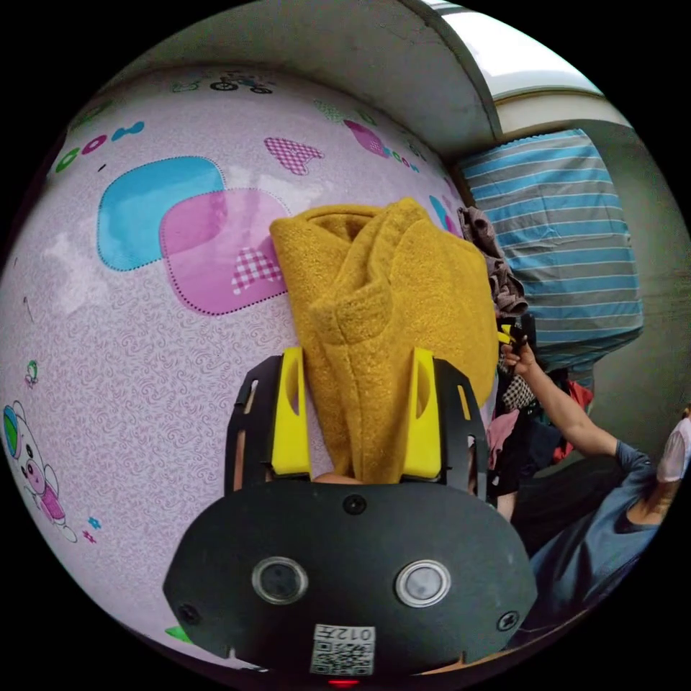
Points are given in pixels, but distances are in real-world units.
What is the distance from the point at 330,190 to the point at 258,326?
243 millimetres

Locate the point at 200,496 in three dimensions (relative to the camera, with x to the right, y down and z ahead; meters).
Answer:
(-0.137, 0.134, 0.129)

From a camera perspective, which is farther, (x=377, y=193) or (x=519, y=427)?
(x=519, y=427)

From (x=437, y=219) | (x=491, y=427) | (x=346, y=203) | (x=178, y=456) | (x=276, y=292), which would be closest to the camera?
(x=178, y=456)

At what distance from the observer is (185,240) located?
13.7 cm

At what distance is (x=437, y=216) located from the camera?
54.7 centimetres

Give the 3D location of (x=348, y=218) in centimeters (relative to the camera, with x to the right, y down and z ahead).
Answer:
(0.1, -15.3, 20.4)

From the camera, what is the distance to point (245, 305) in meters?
0.176

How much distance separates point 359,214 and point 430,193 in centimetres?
59.6

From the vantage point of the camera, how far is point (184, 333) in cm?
14.0

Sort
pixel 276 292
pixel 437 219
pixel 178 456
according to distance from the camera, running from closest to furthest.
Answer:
pixel 178 456, pixel 276 292, pixel 437 219

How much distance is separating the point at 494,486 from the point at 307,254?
110.4 cm

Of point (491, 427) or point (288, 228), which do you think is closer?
point (288, 228)

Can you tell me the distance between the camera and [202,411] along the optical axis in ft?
0.477

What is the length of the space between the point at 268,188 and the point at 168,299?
178 mm

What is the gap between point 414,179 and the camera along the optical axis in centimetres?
48.1

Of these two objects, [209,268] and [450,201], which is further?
[450,201]

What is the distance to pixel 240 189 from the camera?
0.557 feet

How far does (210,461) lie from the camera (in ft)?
0.468

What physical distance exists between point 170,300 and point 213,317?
0.141ft

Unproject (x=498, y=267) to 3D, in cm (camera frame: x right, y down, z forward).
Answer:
(68.2, -38.2, 72.0)

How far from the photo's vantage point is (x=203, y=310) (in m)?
0.151

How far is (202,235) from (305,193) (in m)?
0.154
